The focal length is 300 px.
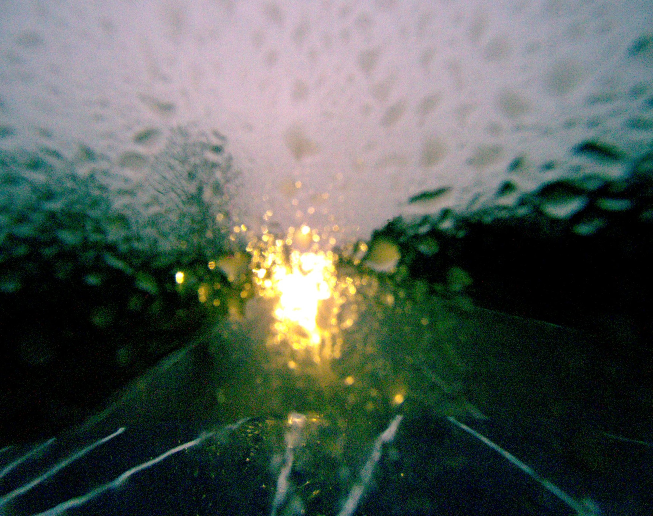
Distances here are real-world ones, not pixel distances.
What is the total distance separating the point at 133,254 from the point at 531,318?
239 feet

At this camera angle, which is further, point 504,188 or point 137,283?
point 137,283

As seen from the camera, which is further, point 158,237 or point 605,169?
point 158,237

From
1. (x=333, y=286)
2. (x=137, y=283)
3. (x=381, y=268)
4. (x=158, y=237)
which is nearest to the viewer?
(x=333, y=286)

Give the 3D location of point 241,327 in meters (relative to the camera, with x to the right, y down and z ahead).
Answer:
(-2.37, 1.91, 7.90)

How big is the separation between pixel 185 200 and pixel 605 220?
26615 millimetres

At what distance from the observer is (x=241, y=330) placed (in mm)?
7335

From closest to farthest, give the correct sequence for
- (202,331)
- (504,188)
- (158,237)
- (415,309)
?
1. (202,331)
2. (415,309)
3. (504,188)
4. (158,237)

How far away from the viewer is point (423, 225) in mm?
30088

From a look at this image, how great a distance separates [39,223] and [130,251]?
172ft

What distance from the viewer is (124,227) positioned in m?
60.8

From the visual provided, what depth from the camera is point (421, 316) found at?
9.35 metres

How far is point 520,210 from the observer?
52.0 ft

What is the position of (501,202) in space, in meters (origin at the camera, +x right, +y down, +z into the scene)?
(9.28, -2.92, 16.88)

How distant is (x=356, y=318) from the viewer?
355 inches

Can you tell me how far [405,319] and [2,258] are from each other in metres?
56.5

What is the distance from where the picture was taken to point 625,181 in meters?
12.1

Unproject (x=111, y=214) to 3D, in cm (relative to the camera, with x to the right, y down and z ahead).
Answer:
(-4655, -944, 6050)

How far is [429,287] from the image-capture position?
65.9 ft

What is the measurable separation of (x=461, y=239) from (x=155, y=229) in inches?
2713

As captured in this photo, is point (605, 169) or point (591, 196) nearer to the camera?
point (591, 196)

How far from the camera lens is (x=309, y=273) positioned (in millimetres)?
23636

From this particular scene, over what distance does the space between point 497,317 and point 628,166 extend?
8645mm
